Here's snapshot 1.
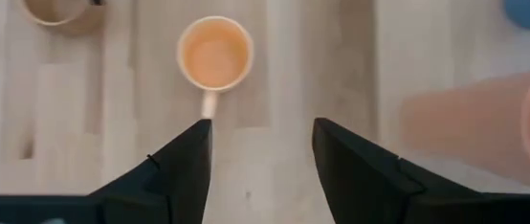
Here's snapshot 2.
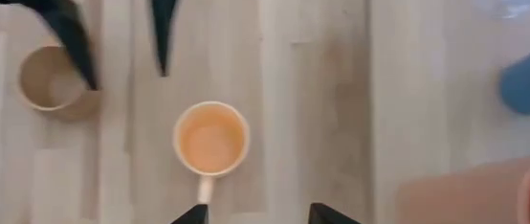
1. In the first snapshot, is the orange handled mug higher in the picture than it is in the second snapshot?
yes
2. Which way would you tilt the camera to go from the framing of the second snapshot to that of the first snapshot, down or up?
down
